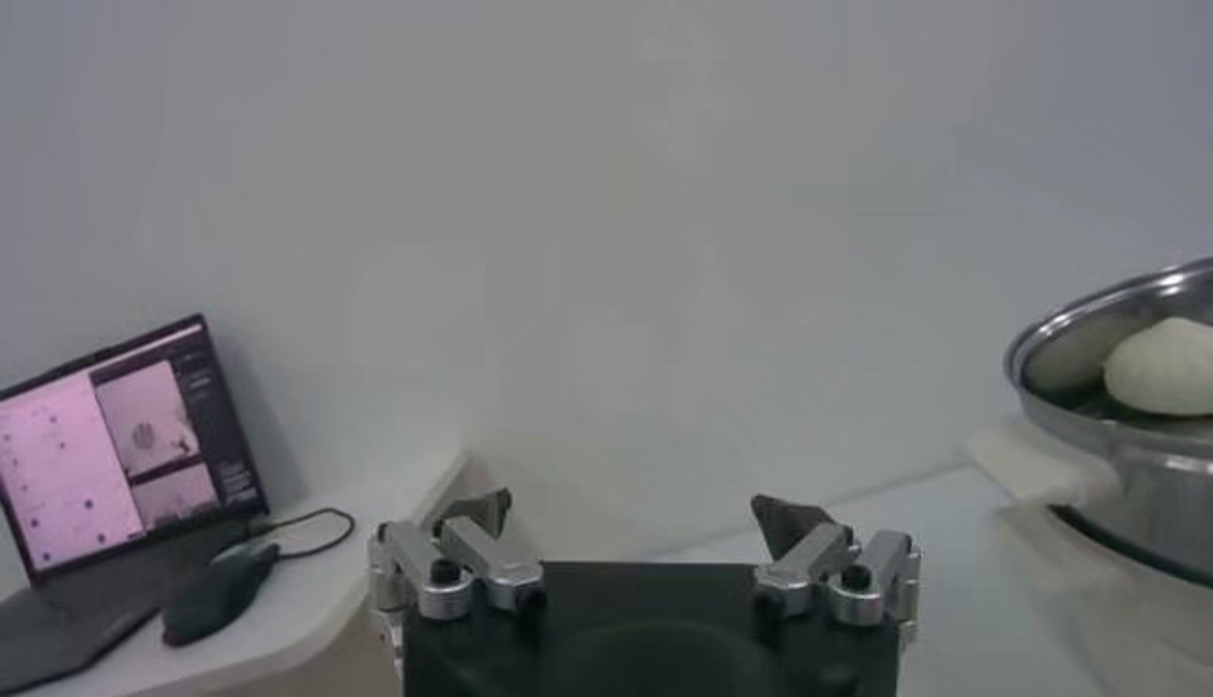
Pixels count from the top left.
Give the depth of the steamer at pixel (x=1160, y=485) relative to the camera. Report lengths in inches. 11.1 inches
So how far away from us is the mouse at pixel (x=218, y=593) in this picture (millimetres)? 498 millimetres
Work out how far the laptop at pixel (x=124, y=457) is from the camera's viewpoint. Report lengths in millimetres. 756 millimetres
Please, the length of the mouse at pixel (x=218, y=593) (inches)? 4.7 inches
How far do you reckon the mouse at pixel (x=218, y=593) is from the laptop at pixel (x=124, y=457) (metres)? 0.386 metres
